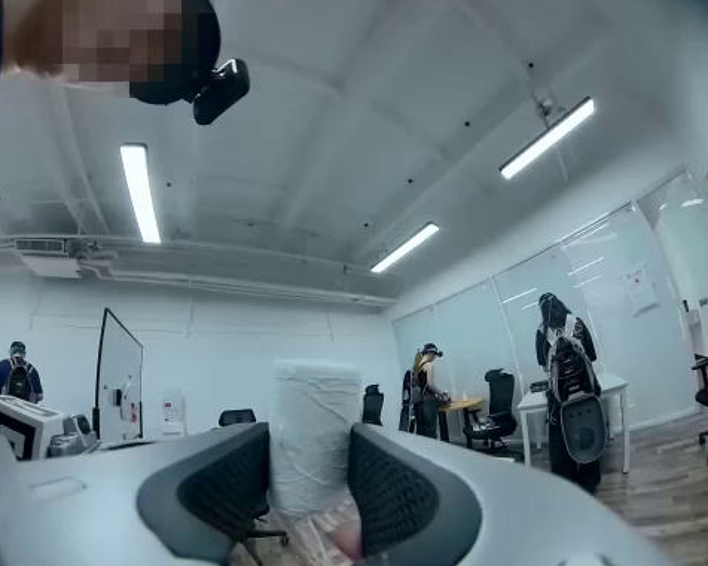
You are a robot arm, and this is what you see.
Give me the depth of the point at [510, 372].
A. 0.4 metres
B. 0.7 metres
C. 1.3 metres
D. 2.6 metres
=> D
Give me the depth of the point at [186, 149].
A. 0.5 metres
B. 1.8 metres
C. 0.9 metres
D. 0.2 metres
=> B
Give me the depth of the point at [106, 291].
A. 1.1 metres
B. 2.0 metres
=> B
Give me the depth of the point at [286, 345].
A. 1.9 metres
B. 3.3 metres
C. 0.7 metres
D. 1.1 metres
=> B
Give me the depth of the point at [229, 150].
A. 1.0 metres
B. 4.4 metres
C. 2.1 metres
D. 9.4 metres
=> C
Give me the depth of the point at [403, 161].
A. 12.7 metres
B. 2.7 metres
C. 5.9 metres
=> B
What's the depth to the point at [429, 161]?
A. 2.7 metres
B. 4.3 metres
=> A
